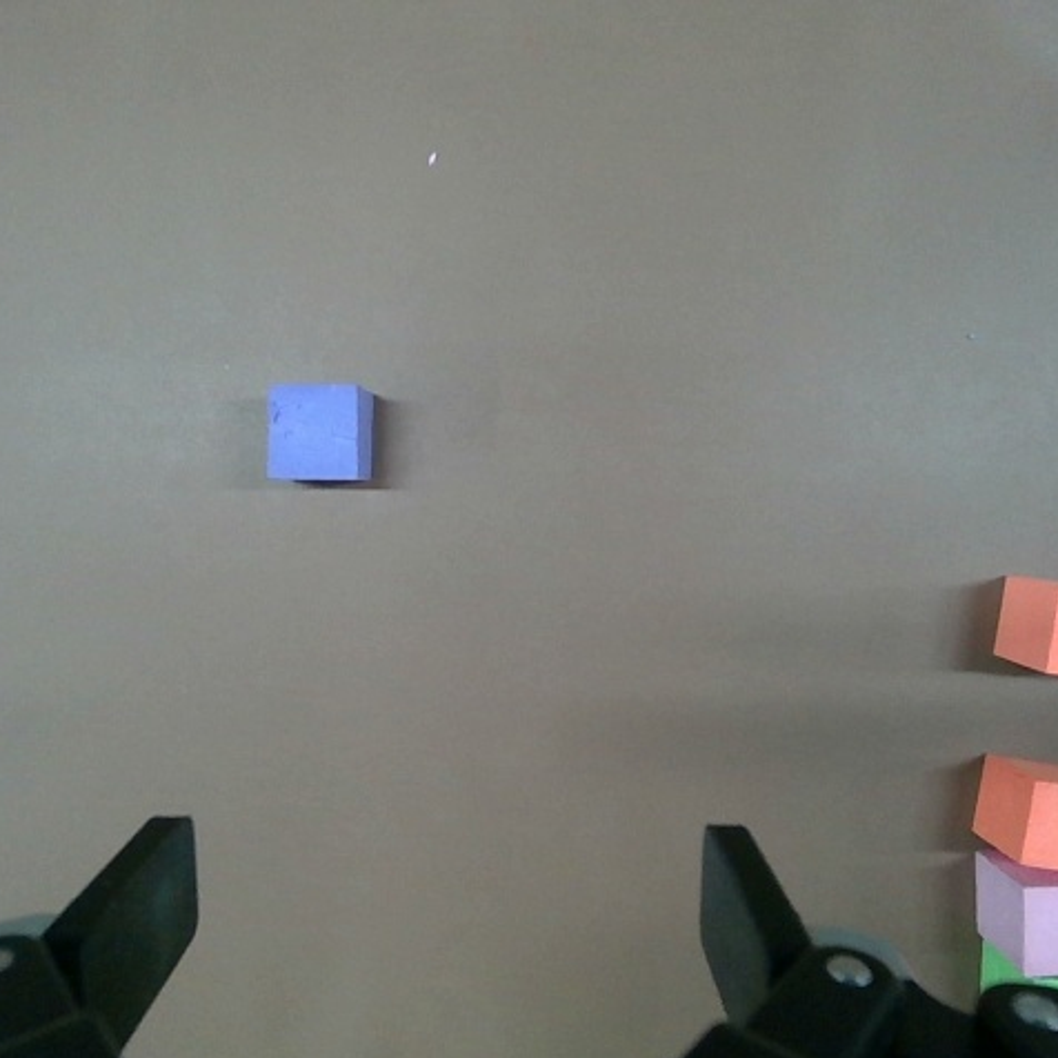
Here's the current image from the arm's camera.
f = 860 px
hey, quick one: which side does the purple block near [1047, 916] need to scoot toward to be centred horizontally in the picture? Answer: Left.
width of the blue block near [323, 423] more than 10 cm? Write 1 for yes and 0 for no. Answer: 0
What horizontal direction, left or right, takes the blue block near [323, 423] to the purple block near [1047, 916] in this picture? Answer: Right.
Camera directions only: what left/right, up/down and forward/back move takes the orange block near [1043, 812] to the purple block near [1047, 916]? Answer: Right 0.6 cm / down 7.2 cm / forward 0.4 cm.
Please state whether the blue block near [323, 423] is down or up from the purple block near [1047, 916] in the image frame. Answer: Up.
